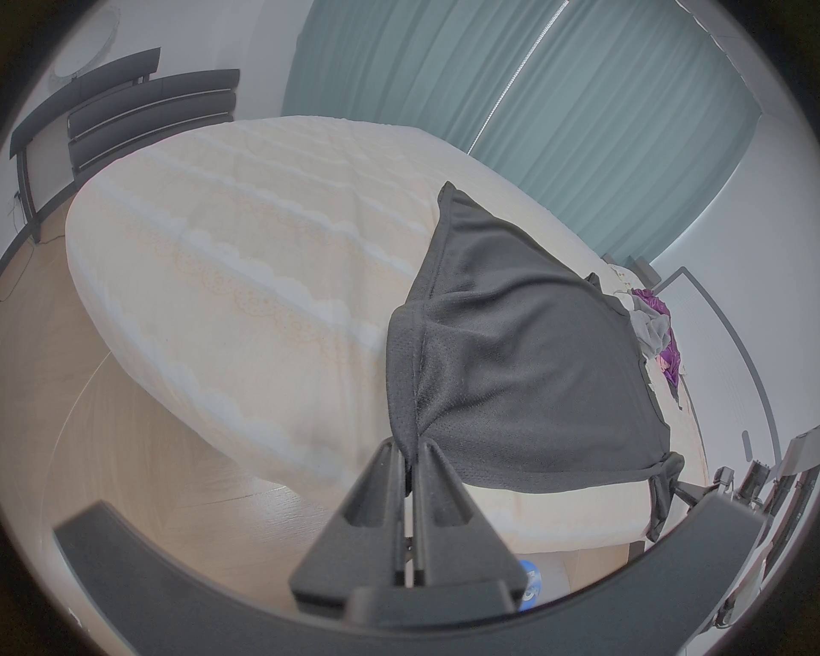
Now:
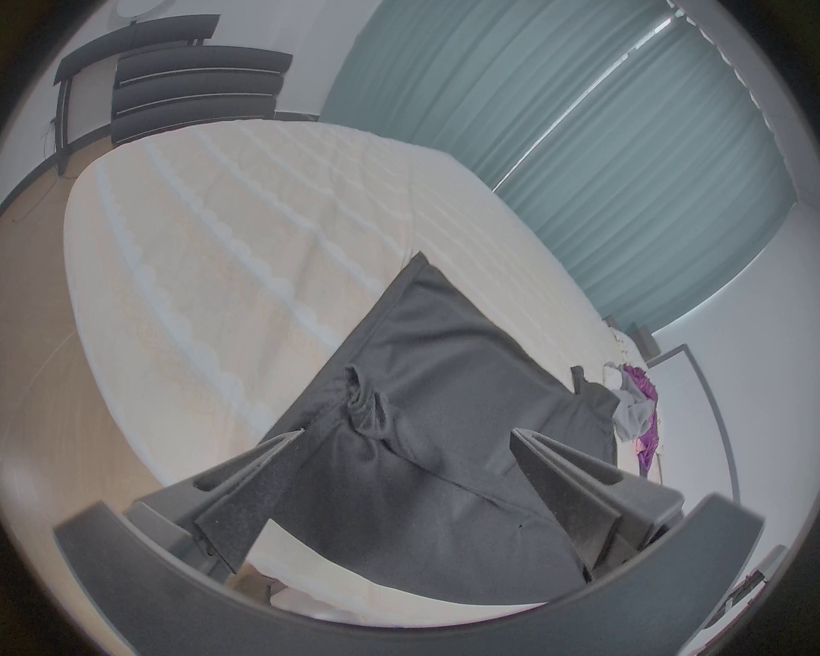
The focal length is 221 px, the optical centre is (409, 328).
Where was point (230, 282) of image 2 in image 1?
[294, 229]
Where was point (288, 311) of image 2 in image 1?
[358, 246]
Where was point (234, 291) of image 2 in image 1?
[302, 235]
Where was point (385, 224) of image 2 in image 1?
[402, 183]
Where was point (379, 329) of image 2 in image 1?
[439, 255]
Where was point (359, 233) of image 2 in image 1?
[386, 190]
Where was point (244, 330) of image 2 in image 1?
[325, 263]
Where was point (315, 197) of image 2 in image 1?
[334, 167]
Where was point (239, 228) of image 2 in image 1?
[281, 192]
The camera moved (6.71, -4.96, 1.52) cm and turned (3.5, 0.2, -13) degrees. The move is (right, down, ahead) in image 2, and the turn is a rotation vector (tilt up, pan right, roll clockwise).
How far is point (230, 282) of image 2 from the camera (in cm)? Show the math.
Same point in image 1: (294, 229)
Lens distortion: too large to triangulate
Depth by eye: about 14.0 cm
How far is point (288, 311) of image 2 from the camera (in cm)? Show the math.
Same point in image 1: (358, 246)
Lens distortion: too large to triangulate
Depth by eye: about 15.8 cm
